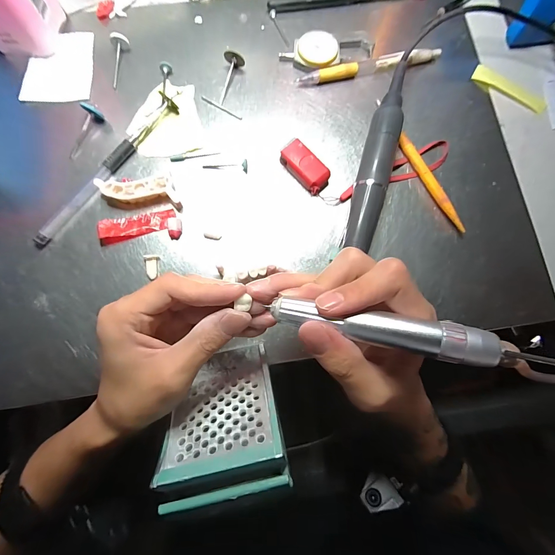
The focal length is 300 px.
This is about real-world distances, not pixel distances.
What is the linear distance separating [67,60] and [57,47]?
1.7 cm

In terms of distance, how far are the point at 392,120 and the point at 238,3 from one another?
0.688ft

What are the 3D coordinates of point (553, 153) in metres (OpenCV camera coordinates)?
(0.258, -0.116, 0.284)

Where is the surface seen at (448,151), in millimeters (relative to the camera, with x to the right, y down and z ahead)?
(157, -116, 277)

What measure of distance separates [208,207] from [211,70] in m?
0.142

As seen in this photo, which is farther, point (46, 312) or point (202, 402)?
point (46, 312)

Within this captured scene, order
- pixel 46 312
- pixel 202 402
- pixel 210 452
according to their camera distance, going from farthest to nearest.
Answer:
pixel 46 312 > pixel 202 402 > pixel 210 452

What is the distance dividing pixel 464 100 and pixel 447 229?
5.39 inches

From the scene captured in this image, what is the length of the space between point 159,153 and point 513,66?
355mm

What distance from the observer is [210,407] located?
21.3 cm

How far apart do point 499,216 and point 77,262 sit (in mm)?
368

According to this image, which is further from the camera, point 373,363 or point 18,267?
point 18,267

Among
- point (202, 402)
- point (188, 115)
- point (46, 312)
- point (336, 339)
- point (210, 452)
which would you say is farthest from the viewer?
point (188, 115)

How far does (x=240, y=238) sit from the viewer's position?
0.858ft

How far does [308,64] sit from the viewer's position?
276mm

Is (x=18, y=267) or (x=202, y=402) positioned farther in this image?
(x=18, y=267)

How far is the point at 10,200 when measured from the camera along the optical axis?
0.257m

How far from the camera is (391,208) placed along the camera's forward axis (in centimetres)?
26.6

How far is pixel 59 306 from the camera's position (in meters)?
0.243

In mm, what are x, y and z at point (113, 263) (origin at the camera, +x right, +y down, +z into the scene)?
(-137, -12, 251)

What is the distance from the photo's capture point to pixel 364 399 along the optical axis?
0.165 metres

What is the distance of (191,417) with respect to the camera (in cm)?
20.8

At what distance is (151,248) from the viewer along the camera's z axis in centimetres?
25.2
